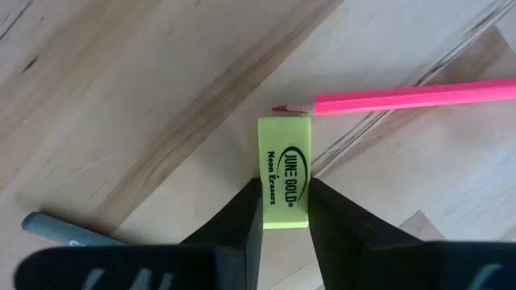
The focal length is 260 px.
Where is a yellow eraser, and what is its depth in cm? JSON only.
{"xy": [284, 171], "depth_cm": 9.6}
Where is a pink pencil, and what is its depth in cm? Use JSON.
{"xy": [403, 98], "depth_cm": 9.0}
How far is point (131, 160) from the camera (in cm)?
9.7
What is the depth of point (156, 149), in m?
0.096
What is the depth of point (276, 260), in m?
0.114
